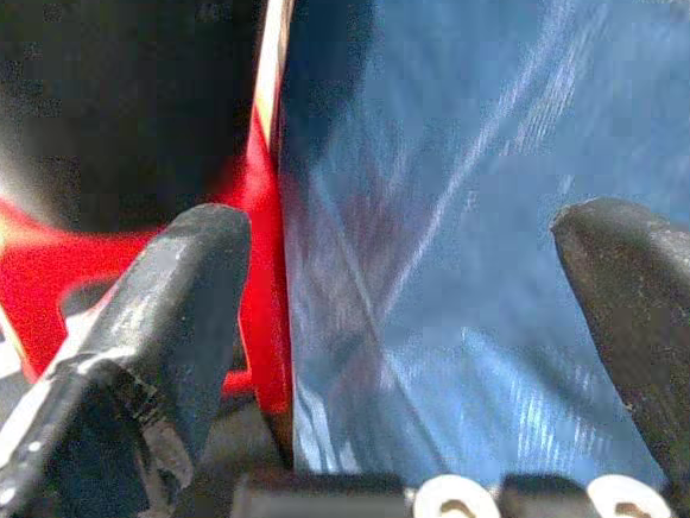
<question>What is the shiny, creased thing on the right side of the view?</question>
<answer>It looks like a sheet of blue fabric or plastic.</answer>
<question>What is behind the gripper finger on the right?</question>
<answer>A shiny blue sheet</answer>
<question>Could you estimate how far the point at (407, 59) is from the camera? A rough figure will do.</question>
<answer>~21 cm</answer>
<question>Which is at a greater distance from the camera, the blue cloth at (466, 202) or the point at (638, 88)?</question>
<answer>the blue cloth at (466, 202)</answer>
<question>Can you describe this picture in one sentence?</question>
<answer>Two dark gripper fingers reach in over a shiny blue, creased sheet of material, with a bright red object and a large black area on the left.</answer>
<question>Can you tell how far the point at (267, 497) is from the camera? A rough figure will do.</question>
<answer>~5 cm</answer>
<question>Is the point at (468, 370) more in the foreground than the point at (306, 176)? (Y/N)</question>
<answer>Y</answer>
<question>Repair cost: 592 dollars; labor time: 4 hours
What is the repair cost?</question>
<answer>The repair cost is 592 dollars.</answer>
